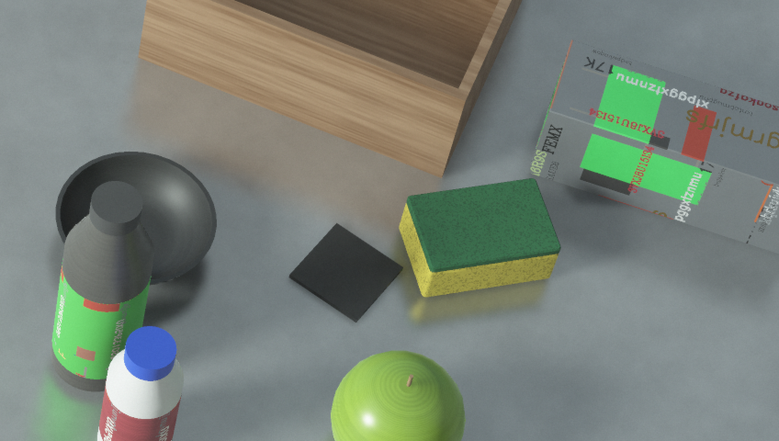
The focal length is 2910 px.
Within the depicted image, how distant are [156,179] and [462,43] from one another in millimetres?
255

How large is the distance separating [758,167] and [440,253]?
0.721 ft

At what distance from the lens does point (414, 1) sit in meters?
2.028

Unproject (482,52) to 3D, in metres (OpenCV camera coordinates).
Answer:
(0.061, -0.110, 1.904)

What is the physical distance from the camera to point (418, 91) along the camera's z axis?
1.887 meters

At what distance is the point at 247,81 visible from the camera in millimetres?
1941

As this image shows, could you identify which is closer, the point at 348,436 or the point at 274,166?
the point at 348,436

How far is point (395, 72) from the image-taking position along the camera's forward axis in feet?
6.176

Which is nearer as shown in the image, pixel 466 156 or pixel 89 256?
pixel 89 256

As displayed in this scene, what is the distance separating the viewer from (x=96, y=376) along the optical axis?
179.3 centimetres

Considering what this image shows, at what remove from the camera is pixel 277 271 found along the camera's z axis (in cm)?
188.3

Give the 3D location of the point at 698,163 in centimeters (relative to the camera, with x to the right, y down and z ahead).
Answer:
(20.2, -3.8, 190.6)

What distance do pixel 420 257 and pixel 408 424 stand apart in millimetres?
164

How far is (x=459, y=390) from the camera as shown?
1.789 meters

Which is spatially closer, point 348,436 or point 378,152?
point 348,436

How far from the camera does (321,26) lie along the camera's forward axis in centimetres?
200.1

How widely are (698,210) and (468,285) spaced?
17.1cm

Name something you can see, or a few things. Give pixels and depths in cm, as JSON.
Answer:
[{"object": "sponge", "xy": [479, 237], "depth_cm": 188.0}, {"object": "tile", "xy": [345, 272], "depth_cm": 188.7}]
